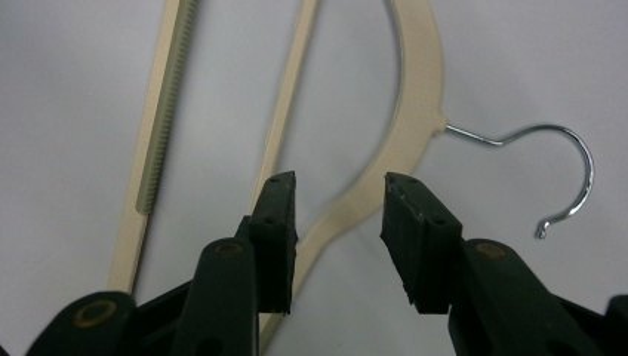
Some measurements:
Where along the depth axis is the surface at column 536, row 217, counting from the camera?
152 mm, roughly.

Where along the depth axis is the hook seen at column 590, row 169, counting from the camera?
149 mm, roughly.

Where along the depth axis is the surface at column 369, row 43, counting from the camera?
144 mm, roughly.

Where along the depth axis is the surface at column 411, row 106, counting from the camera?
147 mm, roughly.

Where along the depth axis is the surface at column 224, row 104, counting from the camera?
148 mm, roughly.

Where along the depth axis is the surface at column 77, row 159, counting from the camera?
151 mm, roughly.

